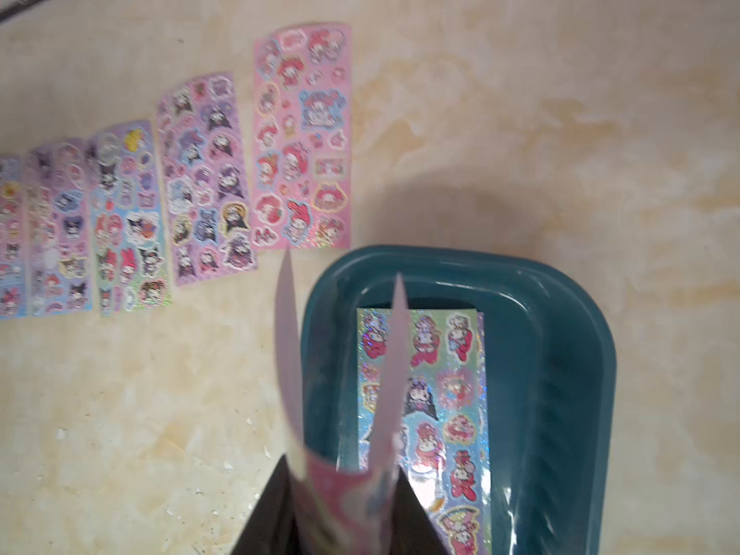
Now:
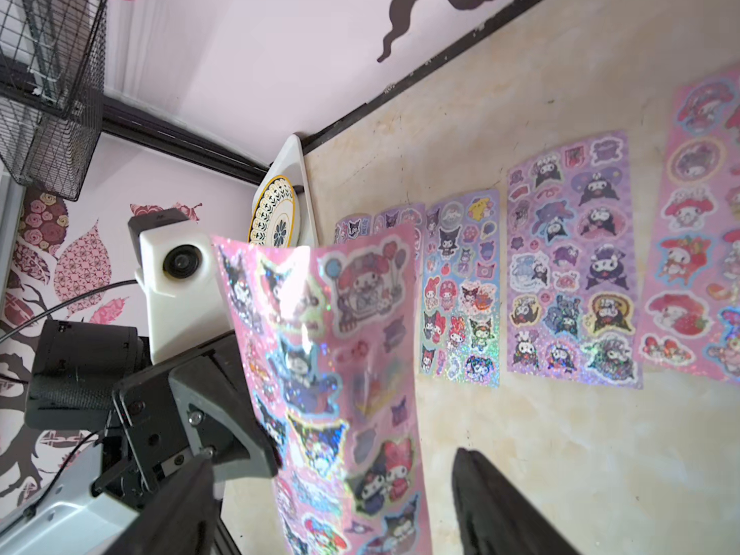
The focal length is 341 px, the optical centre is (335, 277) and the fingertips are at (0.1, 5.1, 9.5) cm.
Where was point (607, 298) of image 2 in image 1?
[231, 206]
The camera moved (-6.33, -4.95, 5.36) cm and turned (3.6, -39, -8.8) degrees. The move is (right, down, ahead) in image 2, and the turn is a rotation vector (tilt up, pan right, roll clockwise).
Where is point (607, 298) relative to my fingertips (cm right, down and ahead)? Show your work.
Same point in image 1: (231, 206)
Lens distortion: small
Without the rotation = (231, 206) rotated by (-3.6, 39, 8.8) degrees = (483, 230)
Shift in x = 483 − 607 = -124 px
Pixels from centre = 483 − 335 = 148 px
Depth = (focal length × move right − pixels from centre × move ahead) / shift = (341 × (-6.33) − 148 × 5.36) / (-124) = (-2158.53 − 793.28) / (-124) = -2951.81 / (-124) = 23.8 cm
Right of the camera = (x − centre x) × depth / focal length = (607 − 335) × 23.8 / 341 = 19.0 cm
Down from the camera = (y − centre y) × depth / focal length = (298 − 277) × 23.8 / 341 = 1.5 cm
Offset = (right, down, depth) − fingertips = (19.0, 1.5, 23.8) − (0.1, 5.1, 9.5) = (18.9, -3.6, 14.3) cm
Between the fingers? no
